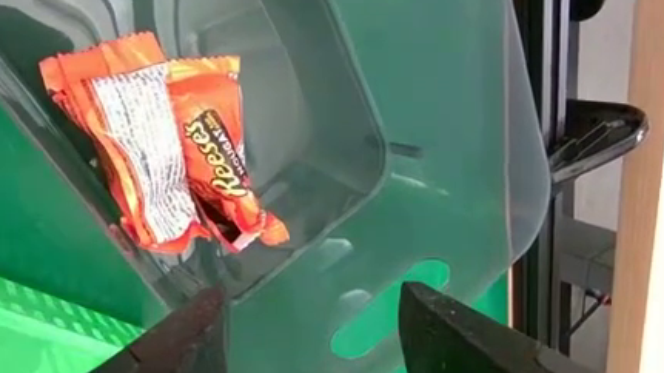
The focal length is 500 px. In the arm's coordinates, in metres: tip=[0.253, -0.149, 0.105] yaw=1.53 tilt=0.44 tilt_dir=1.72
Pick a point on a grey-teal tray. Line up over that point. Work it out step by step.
Grey-teal tray: pixel (435, 125)
Where the gripper would land: (188, 220)
Error right in the image ≈ 0.102 m
Error up in the image ≈ 0.033 m
Image right, in the arm's axes = (cos(yaw), sin(yaw)) = (cos(1.53), sin(1.53)) = (0.041, 0.999)
Image up, in the arm's axes = (-sin(yaw), cos(yaw)) = (-0.999, 0.041)
Move = error right * image right + error up * image up = 0.102 * (0.041, 0.999) + 0.033 * (-0.999, 0.041) = (-0.029, 0.103) m
New position = tip + move = (0.253, -0.149) + (-0.029, 0.103) = (0.224, -0.046) m
Distance to move = sqrt((-0.029)^2 + 0.103^2) = 0.107 m
Lined up before the move (within 0.02 m)? 0.107 >= 0.02, so no
